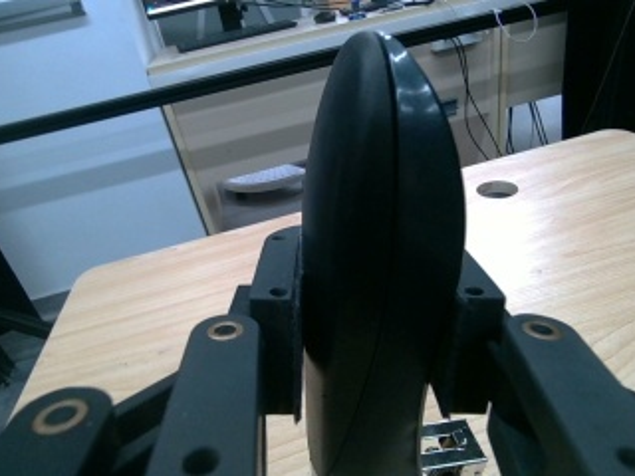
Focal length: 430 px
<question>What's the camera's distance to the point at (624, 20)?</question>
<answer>115.9 centimetres.</answer>
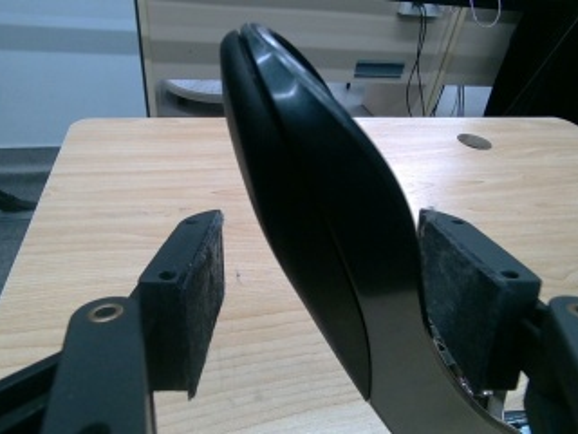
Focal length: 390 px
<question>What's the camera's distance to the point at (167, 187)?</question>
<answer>39.7 centimetres.</answer>
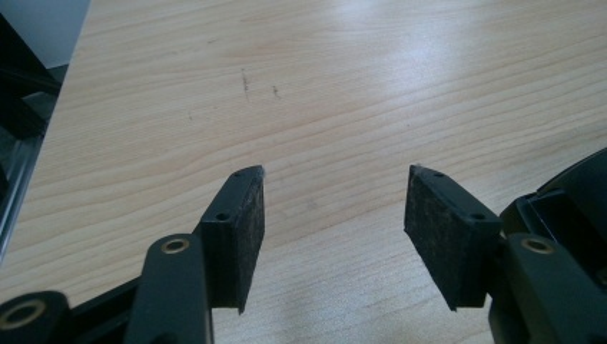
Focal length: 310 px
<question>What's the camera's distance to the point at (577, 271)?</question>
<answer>5.7 centimetres.</answer>
